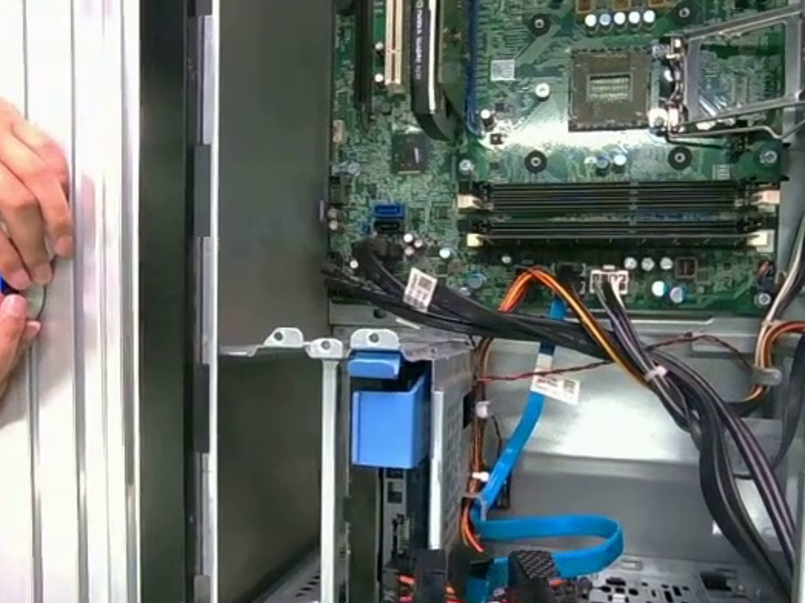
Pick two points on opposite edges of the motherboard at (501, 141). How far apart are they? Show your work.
Physical size ≈ 24.3 cm
Opposite edges: (331, 141), (781, 141)
Size in pixels = 781 − 331 = 450 px
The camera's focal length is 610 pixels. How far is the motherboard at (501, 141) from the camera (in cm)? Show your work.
Distance = focal length × physical size / size in pixels = 610 × 24.3 / 450 = 32.9 cm
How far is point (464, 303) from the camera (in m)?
0.277
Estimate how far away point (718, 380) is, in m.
0.330
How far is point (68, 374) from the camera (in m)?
0.431
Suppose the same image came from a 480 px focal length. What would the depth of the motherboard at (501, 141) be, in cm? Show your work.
Distance = focal length × physical size / size in pixels = 480 × 24.3 / 450 = 25.9 cm
